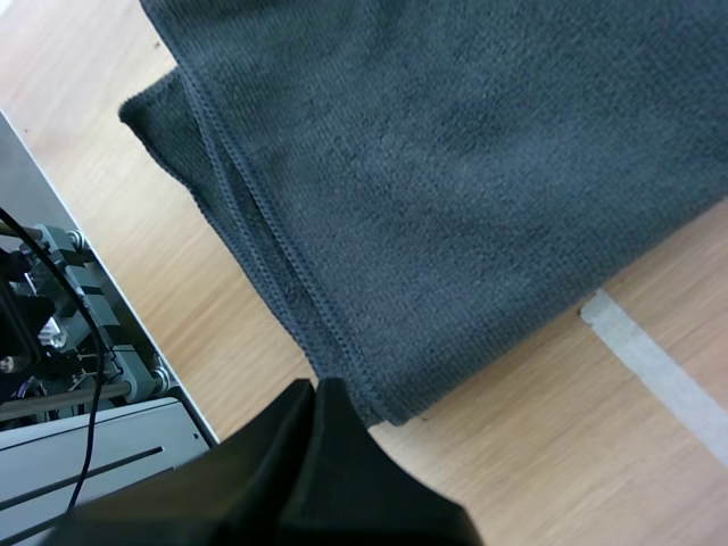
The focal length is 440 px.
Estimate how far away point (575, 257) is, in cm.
13.0
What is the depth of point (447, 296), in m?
0.141
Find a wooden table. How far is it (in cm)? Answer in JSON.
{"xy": [535, 454], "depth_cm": 14.9}
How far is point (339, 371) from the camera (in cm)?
14.9
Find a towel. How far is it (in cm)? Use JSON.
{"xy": [455, 171], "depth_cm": 14.5}
